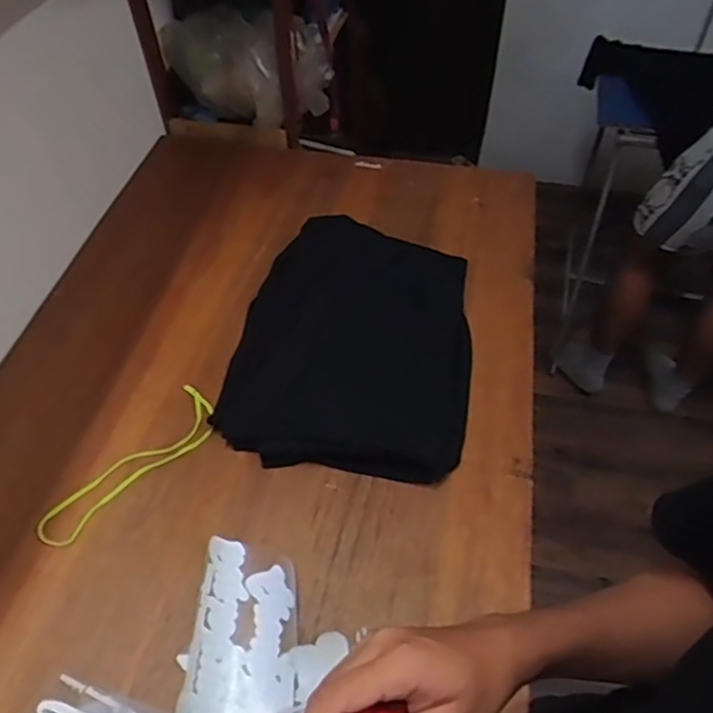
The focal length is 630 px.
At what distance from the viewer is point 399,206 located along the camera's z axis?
1358 millimetres

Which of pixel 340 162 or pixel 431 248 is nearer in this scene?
pixel 431 248

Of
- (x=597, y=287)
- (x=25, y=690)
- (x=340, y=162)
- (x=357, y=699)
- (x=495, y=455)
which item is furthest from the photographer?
(x=597, y=287)

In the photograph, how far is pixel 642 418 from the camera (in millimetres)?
2004

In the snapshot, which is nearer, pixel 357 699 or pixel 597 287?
pixel 357 699

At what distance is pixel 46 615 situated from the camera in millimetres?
824

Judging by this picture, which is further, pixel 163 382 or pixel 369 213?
pixel 369 213

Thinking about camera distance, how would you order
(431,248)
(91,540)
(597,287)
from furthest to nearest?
(597,287)
(431,248)
(91,540)

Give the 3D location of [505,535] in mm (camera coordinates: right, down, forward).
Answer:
(210, 252, 891)

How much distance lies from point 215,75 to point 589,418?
146.7 cm

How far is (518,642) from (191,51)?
147.2 cm

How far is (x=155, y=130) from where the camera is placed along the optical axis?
4.986 ft

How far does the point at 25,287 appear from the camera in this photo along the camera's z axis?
1095 millimetres

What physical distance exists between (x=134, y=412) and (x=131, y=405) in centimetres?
1.4

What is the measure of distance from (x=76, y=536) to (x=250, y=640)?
0.965 feet

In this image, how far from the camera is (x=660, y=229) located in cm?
155.4

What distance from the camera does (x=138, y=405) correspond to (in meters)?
1.03

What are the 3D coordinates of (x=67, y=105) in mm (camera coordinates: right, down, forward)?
(-688, -598, 1506)

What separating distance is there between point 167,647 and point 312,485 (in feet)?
0.94

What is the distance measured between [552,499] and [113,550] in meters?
1.29

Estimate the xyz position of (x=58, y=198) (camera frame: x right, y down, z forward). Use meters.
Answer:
(-0.791, -0.419, 1.676)

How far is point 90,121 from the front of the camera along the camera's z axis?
5.014ft

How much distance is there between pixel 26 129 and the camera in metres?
1.54
